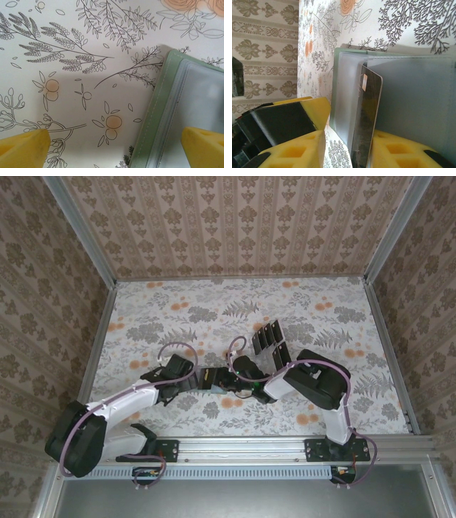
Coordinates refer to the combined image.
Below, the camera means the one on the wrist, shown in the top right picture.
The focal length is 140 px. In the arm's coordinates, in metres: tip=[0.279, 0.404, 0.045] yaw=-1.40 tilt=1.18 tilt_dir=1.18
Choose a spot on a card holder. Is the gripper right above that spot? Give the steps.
Card holder: at (345, 87)
Going straight down, the gripper lands at: (359, 134)
Gap right in the image ≈ -0.036 m
Gap up in the image ≈ 0.035 m
Image right, in the arm's axes = (cos(yaw), sin(yaw)) = (cos(-1.40), sin(-1.40)) = (0.170, -0.985)
Image up, in the arm's axes = (-sin(yaw), cos(yaw)) = (0.985, 0.170)
Move = gap right * image right + gap up * image up = -0.036 * (0.170, -0.985) + 0.035 * (0.985, 0.170) = (0.028, 0.041) m
Target = tip + move = (0.279, 0.404) + (0.028, 0.041) = (0.307, 0.445) m
Distance to move = sqrt(0.028^2 + 0.041^2) = 0.050 m
Lined up (within 0.02 m)? 0.050 >= 0.02, so no
